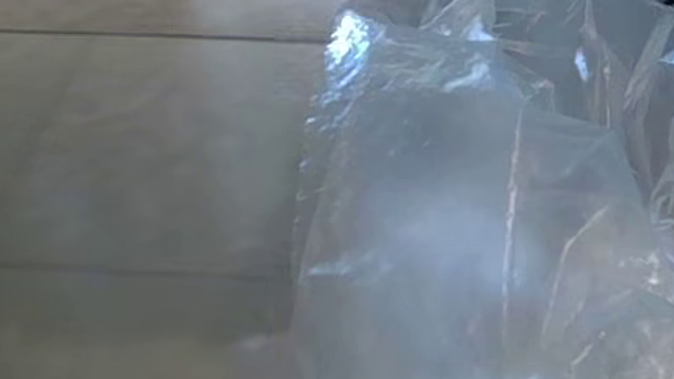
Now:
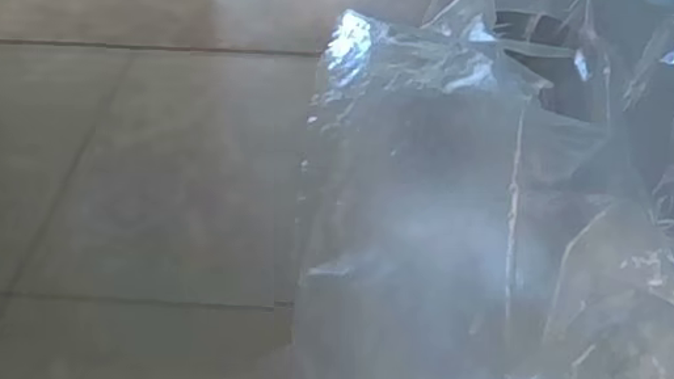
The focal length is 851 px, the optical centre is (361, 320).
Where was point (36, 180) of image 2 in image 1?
out of view
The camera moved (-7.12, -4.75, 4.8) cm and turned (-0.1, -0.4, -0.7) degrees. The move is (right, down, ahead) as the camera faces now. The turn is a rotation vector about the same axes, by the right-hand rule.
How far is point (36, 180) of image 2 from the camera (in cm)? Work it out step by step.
Same point in image 1: out of view, so can't triangulate
Depth ≈ 121.5 cm
